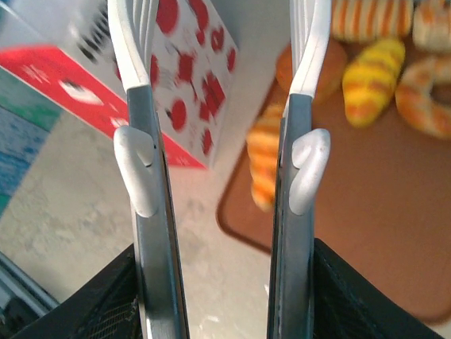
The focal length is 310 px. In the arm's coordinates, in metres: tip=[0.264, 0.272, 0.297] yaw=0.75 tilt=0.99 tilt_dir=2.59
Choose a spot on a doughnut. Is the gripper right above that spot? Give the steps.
Doughnut: at (445, 95)
Spot straight below the gripper: (328, 288)
Gap right in the image ≈ 0.159 m
Gap up in the image ≈ 0.200 m
Image right, in the arm's axes = (cos(yaw), sin(yaw)) = (cos(0.75), sin(0.75)) = (0.732, 0.682)
Image up, in the arm's axes = (-sin(yaw), cos(yaw)) = (-0.682, 0.732)
Move = gap right × image right + gap up × image up = 0.159 × (0.732, 0.682) + 0.200 × (-0.682, 0.732) = (-0.020, 0.255) m
Target = tip + move = (0.264, 0.272) + (-0.020, 0.255) = (0.244, 0.527) m
Distance to move = √((-0.020)² + 0.255²) = 0.256 m
Lined up (within 0.02 m)? 0.256 ≥ 0.02, so no
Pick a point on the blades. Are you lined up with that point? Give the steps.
Blades: at (306, 31)
Spot straight below the gripper: (328, 288)
Gap right in the image ≈ 0.034 m (measured parallel to the ground, though from here the point appears left of the landing spot)
Gap up in the image ≈ 0.064 m
Image right, in the arm's axes = (cos(yaw), sin(yaw)) = (cos(0.75), sin(0.75)) = (0.732, 0.682)
Image up, in the arm's axes = (-sin(yaw), cos(yaw)) = (-0.682, 0.732)
Move = gap right × image right + gap up × image up = 0.034 × (0.732, 0.682) + 0.064 × (-0.682, 0.732) = (-0.019, 0.070) m
Target = tip + move = (0.264, 0.272) + (-0.019, 0.070) = (0.245, 0.342) m
Distance to move = √((-0.019)² + 0.070²) = 0.073 m
Lined up (within 0.02 m)? 0.073 ≥ 0.02, so no
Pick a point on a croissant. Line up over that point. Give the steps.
Croissant: at (262, 158)
Spot straight below the gripper: (328, 288)
Gap right in the image ≈ -0.053 m
Gap up in the image ≈ 0.144 m
Image right, in the arm's axes = (cos(yaw), sin(yaw)) = (cos(0.75), sin(0.75)) = (0.732, 0.682)
Image up, in the arm's axes = (-sin(yaw), cos(yaw)) = (-0.682, 0.732)
Move = gap right × image right + gap up × image up = -0.053 × (0.732, 0.682) + 0.144 × (-0.682, 0.732) = (-0.137, 0.069) m
Target = tip + move = (0.264, 0.272) + (-0.137, 0.069) = (0.127, 0.341) m
Distance to move = √((-0.137)² + 0.069²) = 0.153 m
Lined up already (within 0.02 m)? 0.153 ≥ 0.02, so no
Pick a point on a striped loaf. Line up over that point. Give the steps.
Striped loaf: at (371, 15)
Spot straight below the gripper: (328, 288)
Gap right in the image ≈ 0.103 m
Gap up in the image ≈ 0.316 m
Image right, in the arm's axes = (cos(yaw), sin(yaw)) = (cos(0.75), sin(0.75)) = (0.732, 0.682)
Image up, in the arm's axes = (-sin(yaw), cos(yaw)) = (-0.682, 0.732)
Move = gap right × image right + gap up × image up = 0.103 × (0.732, 0.682) + 0.316 × (-0.682, 0.732) = (-0.140, 0.302) m
Target = tip + move = (0.264, 0.272) + (-0.140, 0.302) = (0.124, 0.574) m
Distance to move = √((-0.140)² + 0.302²) = 0.333 m
Lined up already (within 0.02 m)? 0.333 ≥ 0.02, so no
